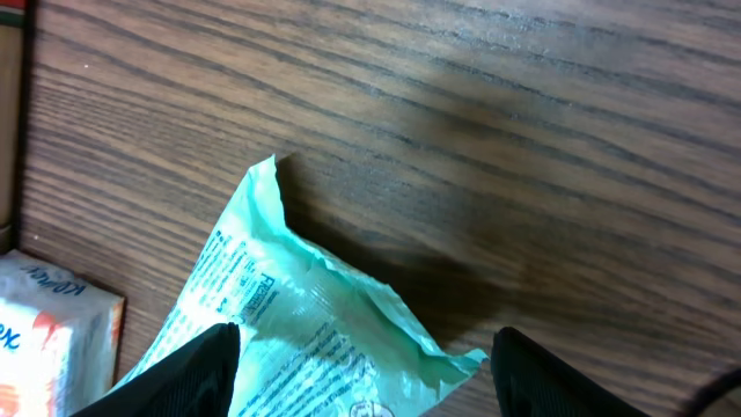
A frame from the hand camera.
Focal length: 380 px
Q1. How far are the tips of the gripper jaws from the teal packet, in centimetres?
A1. It measures 0.7 cm.

